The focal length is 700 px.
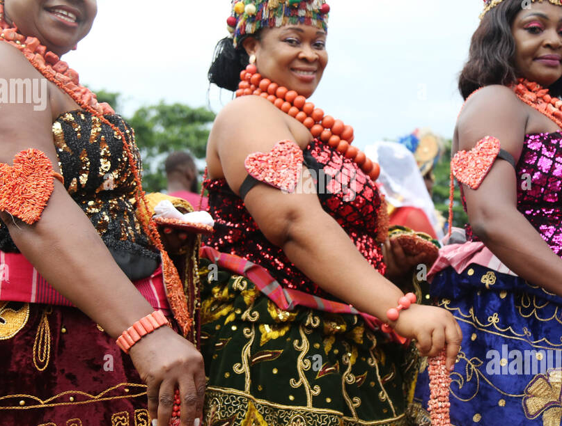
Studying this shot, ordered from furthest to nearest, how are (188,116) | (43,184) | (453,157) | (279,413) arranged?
(188,116), (453,157), (279,413), (43,184)

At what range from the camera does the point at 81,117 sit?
5.99 feet

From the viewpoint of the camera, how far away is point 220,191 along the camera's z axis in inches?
85.3

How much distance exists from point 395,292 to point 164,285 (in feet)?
1.97

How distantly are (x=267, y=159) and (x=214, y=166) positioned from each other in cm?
33

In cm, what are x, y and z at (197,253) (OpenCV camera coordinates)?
(-24, 12, 207)

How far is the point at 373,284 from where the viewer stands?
171 cm

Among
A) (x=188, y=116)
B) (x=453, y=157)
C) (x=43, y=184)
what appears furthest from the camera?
(x=188, y=116)

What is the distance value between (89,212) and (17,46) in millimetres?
446

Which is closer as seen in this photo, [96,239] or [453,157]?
[96,239]

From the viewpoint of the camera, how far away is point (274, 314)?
1.99 metres

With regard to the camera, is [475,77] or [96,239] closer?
[96,239]

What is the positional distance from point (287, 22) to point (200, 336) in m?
0.99

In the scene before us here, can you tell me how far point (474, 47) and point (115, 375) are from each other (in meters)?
1.70

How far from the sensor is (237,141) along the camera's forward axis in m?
1.97

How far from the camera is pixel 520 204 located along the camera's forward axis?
2.29 meters

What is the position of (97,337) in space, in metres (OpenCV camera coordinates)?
(-0.45, 0.30, 1.74)

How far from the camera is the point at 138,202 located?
6.37 ft

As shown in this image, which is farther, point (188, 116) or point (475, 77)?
point (188, 116)

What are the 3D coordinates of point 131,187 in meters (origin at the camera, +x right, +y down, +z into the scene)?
(-0.40, -0.07, 1.91)

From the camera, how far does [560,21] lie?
2432mm

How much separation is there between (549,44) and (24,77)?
1715mm

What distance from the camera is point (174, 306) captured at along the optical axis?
6.06ft
